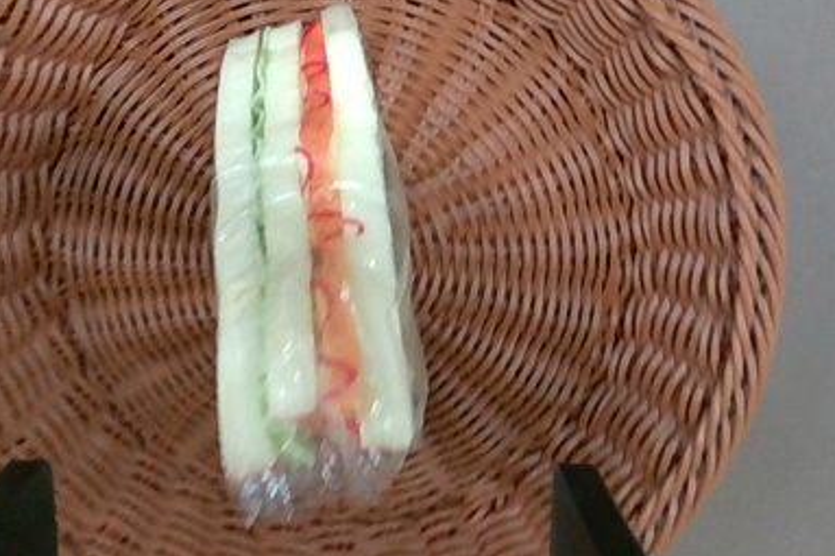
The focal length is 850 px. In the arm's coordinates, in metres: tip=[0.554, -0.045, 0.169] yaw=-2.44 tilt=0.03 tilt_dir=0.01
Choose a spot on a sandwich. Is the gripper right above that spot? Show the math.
Sandwich: at (319, 258)
Going straight down, the gripper lands at: (326, 393)
Offset right in the picture ~ -0.003 m
Offset up in the picture ~ 0.029 m
Picture right, in the arm's axes = (cos(yaw), sin(yaw)) = (cos(-2.44), sin(-2.44)) = (-0.764, -0.645)
Picture up, in the arm's axes = (-sin(yaw), cos(yaw)) = (0.645, -0.764)
Move = offset right * picture right + offset up * picture up = -0.003 * (-0.764, -0.645) + 0.029 * (0.645, -0.764) = (0.021, -0.020) m
New position = tip + move = (0.554, -0.045) + (0.021, -0.020) = (0.575, -0.065) m
Distance to move = sqrt(0.021**2 + (-0.020)**2) = 0.029 m
Lined up (within 0.02 m)? 0.029 >= 0.02, so no
